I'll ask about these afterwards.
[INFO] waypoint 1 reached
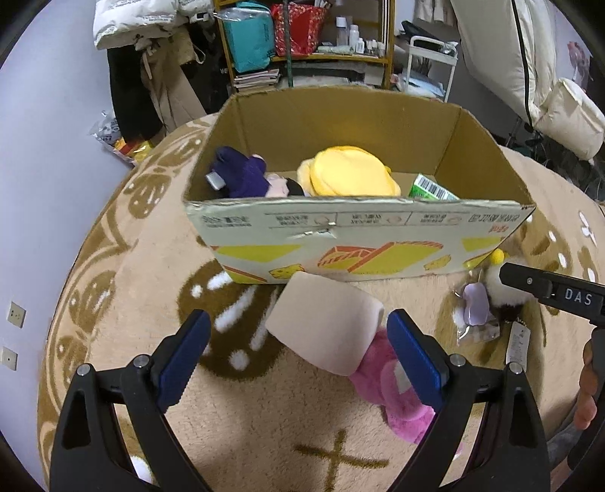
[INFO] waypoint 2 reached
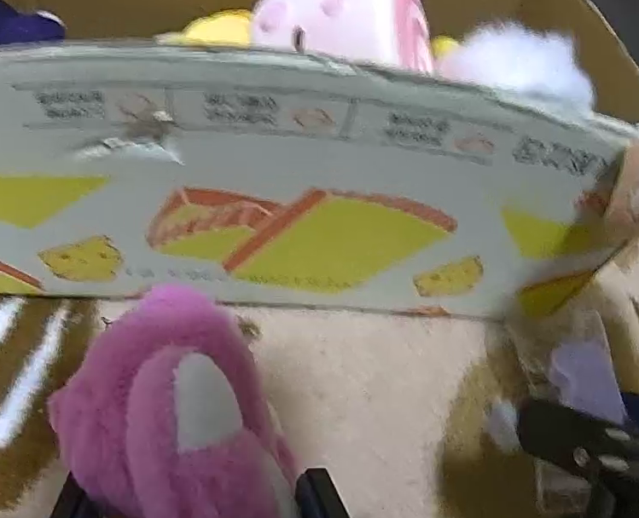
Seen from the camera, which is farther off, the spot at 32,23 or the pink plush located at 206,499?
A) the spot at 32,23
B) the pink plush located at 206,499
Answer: A
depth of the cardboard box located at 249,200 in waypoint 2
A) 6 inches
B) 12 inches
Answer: A
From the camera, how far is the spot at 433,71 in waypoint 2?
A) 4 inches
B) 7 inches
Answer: B
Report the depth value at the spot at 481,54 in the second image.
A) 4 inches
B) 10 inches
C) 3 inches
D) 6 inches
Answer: D
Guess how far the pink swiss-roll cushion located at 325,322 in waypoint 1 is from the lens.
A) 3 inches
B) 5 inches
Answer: B
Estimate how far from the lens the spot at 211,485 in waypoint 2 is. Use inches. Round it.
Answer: 3 inches
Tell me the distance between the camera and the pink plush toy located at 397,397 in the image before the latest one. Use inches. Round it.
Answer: 4 inches
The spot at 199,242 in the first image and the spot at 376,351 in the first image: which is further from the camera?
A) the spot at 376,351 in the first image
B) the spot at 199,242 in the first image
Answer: B
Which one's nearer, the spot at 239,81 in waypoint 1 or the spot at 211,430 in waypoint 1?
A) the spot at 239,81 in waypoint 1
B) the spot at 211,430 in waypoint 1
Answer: B
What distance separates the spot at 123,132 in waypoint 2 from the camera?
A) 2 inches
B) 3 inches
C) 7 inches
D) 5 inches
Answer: D
